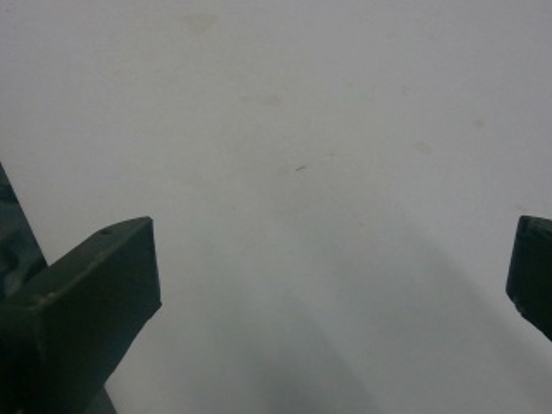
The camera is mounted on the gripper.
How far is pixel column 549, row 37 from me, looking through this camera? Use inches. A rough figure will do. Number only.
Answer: 9
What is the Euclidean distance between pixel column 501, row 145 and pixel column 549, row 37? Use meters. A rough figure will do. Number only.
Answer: 0.11
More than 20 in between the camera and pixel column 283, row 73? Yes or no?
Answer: No.
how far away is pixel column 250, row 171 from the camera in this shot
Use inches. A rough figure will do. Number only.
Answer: 8
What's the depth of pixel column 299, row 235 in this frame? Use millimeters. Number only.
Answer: 176
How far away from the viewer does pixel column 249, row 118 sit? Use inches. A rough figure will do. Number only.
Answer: 8
